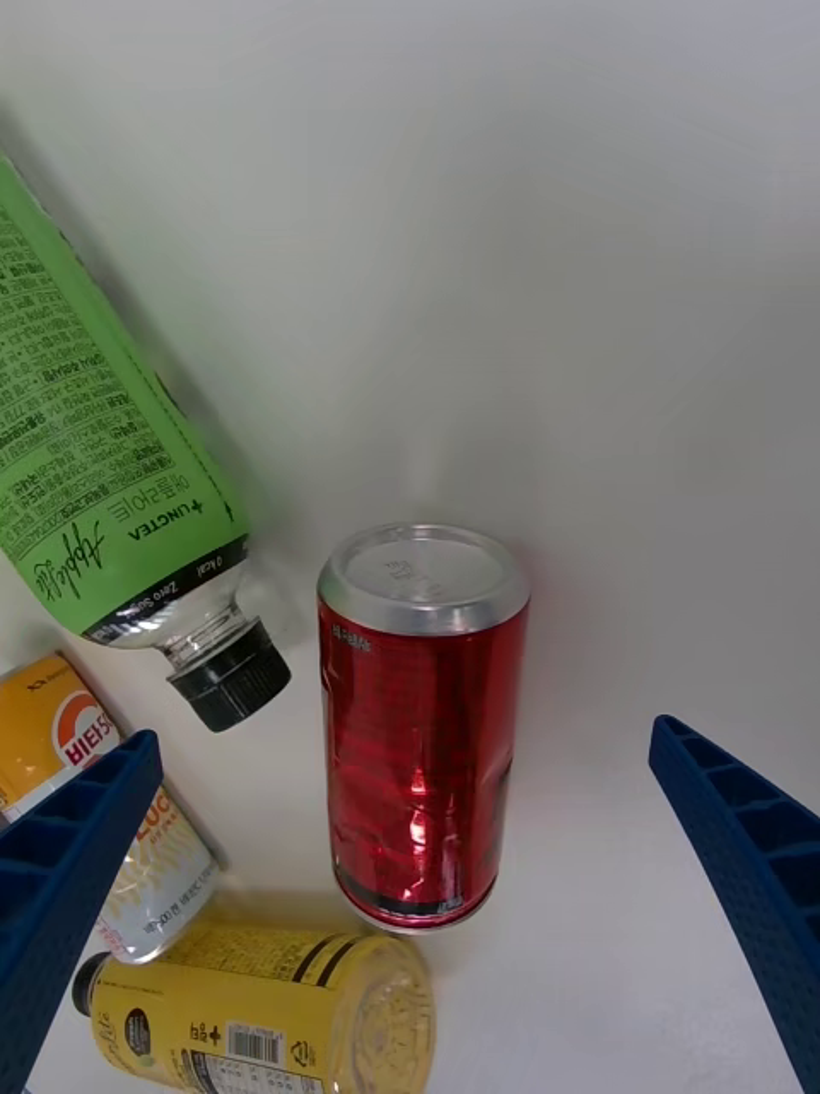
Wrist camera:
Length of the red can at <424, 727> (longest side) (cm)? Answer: Probably 10.8cm.
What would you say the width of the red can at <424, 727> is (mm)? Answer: Close to 48mm.
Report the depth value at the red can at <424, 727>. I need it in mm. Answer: Roughly 153mm from the viewpoint.
